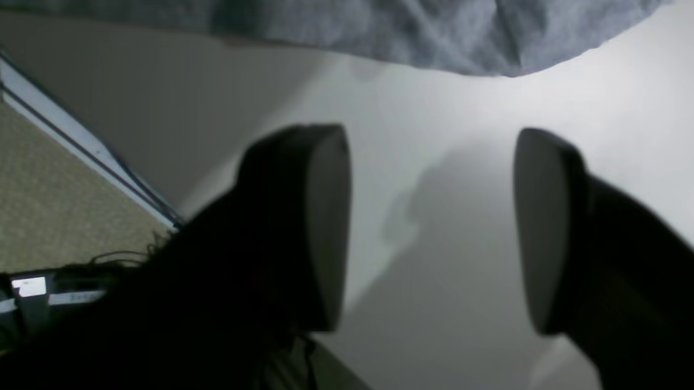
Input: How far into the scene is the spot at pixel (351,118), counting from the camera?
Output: 23.1 centimetres
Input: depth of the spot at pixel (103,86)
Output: 18.3 centimetres
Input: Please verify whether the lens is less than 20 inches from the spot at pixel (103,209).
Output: No
